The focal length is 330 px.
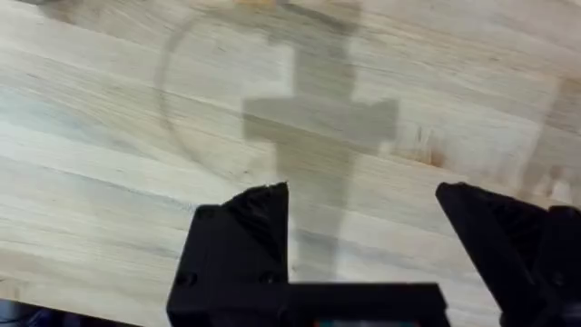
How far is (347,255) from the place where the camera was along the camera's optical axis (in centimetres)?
48.1

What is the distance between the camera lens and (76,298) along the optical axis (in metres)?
0.492

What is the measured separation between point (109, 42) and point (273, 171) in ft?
0.824

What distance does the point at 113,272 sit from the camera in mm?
481

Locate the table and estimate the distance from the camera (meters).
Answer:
[110,136], 0.424 meters

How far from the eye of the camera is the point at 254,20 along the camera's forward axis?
387 mm

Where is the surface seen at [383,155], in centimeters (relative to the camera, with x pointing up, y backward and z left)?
(1.5, -43.8, -12.7)

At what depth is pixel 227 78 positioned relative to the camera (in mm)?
406

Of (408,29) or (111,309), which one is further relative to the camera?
(111,309)

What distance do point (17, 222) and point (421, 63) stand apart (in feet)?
1.890

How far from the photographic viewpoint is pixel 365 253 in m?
0.481

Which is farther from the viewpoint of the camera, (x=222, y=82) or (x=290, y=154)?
(x=290, y=154)

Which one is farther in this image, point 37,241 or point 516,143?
point 37,241

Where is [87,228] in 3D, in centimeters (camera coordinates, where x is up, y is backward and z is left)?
(-8.6, -46.0, 27.9)

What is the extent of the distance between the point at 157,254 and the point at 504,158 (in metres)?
0.497

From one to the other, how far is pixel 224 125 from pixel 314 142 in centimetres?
11.8

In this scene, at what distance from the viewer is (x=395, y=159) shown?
1.441 feet

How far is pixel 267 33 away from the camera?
1.285 feet
